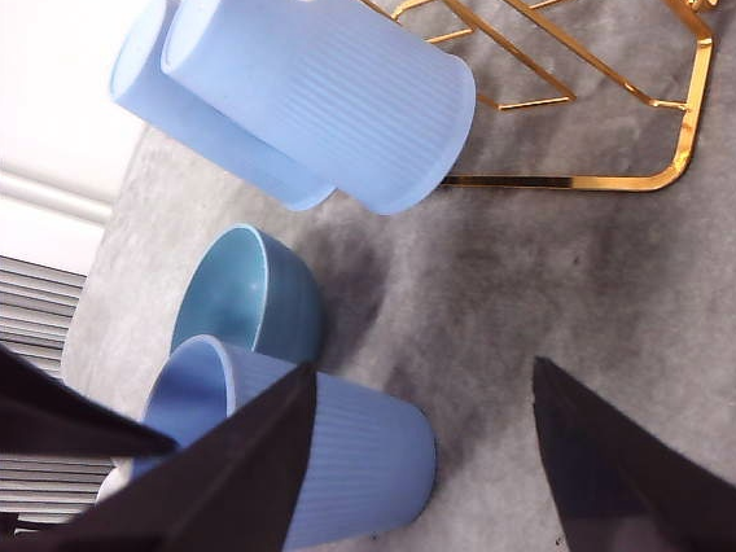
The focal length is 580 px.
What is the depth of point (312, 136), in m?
0.229
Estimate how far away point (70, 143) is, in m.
1.038
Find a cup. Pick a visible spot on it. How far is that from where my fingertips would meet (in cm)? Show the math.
Where the fingertips would meet: pixel (425, 379), depth ≈ 12.3 cm
Cup: pixel (323, 78), depth ≈ 21.4 cm
Forward = object depth - fingertip depth = 21.4 - 12.3 = 9.1 cm
Right of the fingertips ≈ -3.7 cm
Down from the fingertips ≈ -8.9 cm
Straight-line distance = sqrt(forward^2 + right^2 + down^2) = sqrt(9.1^2 + (-3.7)^2 + (-8.9)^2) = 13.3 cm
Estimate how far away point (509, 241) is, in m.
0.268
